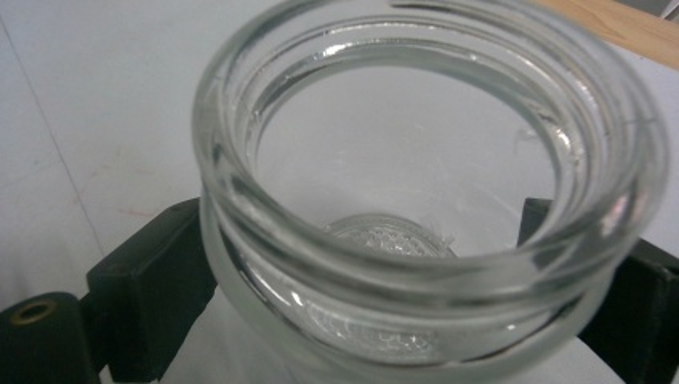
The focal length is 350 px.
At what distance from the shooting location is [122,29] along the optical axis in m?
0.240

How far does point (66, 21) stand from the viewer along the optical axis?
0.246m

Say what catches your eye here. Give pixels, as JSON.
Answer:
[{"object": "glass jar", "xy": [425, 200]}]

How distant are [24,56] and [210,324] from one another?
0.230 meters

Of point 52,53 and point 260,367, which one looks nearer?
point 260,367

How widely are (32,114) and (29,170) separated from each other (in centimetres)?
4.4

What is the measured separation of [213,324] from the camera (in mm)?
126

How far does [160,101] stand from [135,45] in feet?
0.210

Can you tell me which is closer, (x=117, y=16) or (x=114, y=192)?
(x=114, y=192)

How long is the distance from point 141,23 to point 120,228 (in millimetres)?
170

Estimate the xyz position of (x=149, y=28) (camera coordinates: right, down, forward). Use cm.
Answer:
(-13.1, -11.5, 24.0)

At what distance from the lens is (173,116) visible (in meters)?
0.191

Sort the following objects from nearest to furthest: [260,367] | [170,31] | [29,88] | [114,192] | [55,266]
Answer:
1. [260,367]
2. [55,266]
3. [114,192]
4. [29,88]
5. [170,31]

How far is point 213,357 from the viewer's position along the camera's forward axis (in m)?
0.119

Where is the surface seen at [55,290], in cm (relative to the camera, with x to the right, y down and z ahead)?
(-11.1, 3.8, 13.6)

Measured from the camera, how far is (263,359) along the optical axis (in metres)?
0.118

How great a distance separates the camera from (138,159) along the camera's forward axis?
0.173 meters

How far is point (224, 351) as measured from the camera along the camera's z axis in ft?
0.394
